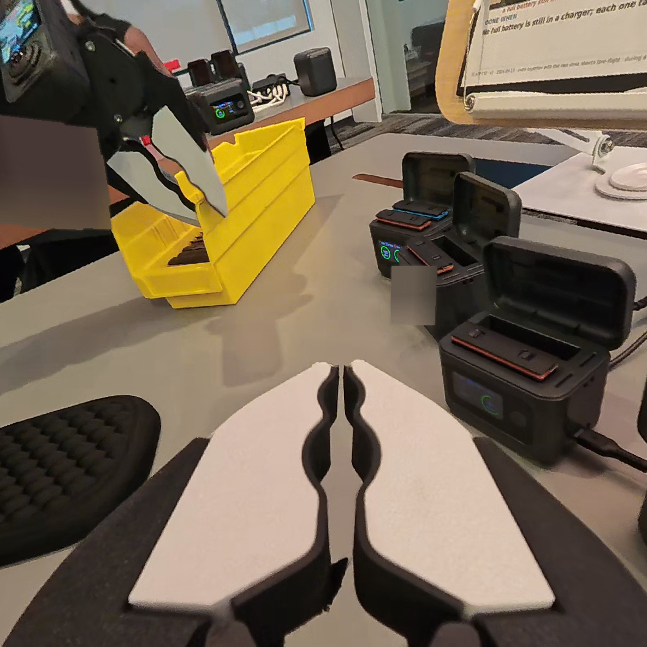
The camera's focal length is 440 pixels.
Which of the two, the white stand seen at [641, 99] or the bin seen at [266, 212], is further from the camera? The bin.
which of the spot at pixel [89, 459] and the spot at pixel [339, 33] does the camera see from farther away The spot at pixel [339, 33].
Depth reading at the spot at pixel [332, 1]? 164.1 in.
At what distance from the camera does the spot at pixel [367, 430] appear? 3.7 in.
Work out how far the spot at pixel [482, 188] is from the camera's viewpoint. 12.4 in.
